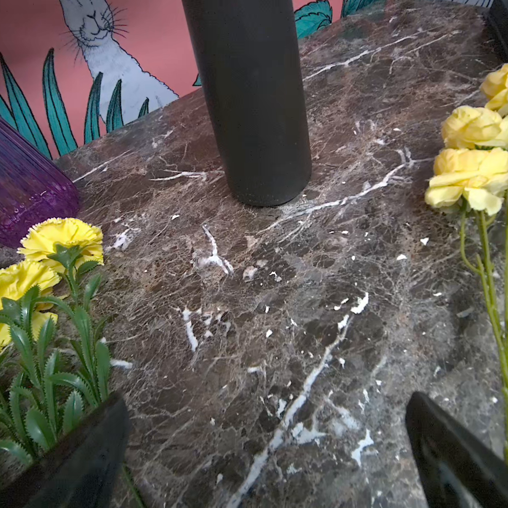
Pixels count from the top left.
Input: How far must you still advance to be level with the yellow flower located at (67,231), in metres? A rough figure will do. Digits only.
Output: 0.19
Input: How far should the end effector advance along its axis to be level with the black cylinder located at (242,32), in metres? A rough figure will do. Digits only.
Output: 0.18
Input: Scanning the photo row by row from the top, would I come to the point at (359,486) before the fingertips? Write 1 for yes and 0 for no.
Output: 0
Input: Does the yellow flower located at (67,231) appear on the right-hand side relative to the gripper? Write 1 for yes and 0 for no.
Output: 0
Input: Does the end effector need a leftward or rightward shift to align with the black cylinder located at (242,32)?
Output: left
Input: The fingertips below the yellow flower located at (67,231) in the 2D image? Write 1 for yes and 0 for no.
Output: 1
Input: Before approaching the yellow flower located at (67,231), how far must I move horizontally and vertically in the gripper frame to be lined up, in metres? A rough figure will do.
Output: 0.19 to the left, 0.02 down
